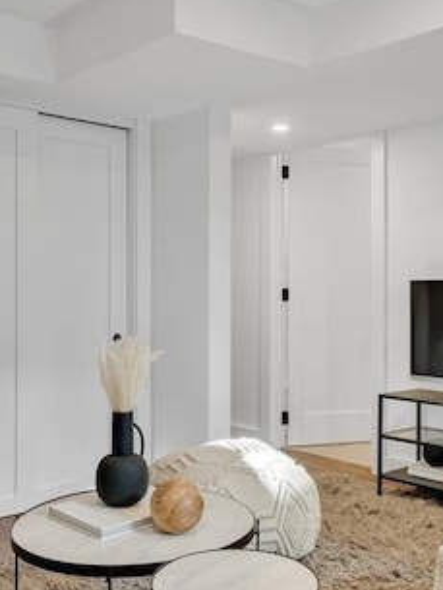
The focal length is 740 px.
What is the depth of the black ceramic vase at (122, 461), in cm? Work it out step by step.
Edges: (122, 411), (122, 508)
Real span ≈ 30.4 cm
Span in pixels = 508 - 411 = 97 px
Depth = focal length * real span / span in pixels = 740 * 30.4 / 97 = 231.9 cm
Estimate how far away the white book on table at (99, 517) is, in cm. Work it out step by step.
Edges: (48, 512), (150, 517)
Real span ≈ 30.6 cm
Span in pixels = sqrt((150 - 48)^2 + (517 - 512)^2) = 102 px
Depth = focal length * real span / span in pixels = 740 * 30.6 / 102 = 222.0 cm
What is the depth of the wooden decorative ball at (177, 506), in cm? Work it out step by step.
Edges: (176, 476), (176, 535)
Real span ≈ 16.9 cm
Span in pixels = 535 - 476 = 59 px
Depth = focal length * real span / span in pixels = 740 * 16.9 / 59 = 212.0 cm
